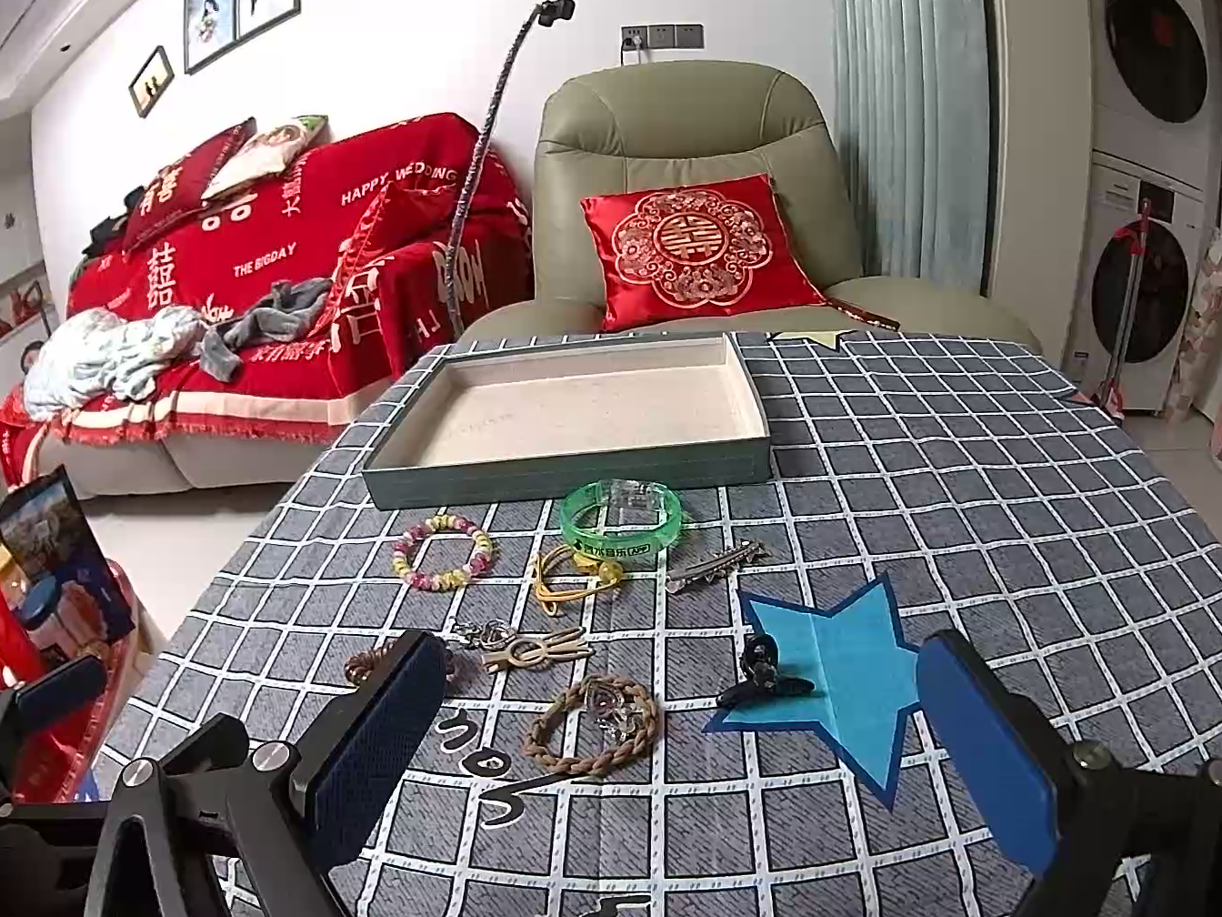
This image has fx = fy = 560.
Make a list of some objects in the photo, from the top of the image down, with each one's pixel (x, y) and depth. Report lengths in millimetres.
- green leather armchair: [640, 127], 1144 mm
- red pillow: [399, 215], 1035 mm
- red pillow: [722, 247], 1015 mm
- rectangular tray: [549, 421], 466 mm
- green plastic bracelet: [653, 496], 362 mm
- colorful beaded bracelet: [483, 555], 326 mm
- yellow hair tie: [609, 574], 304 mm
- black hair claw clip: [763, 681], 232 mm
- brown braided bracelet: [534, 747], 217 mm

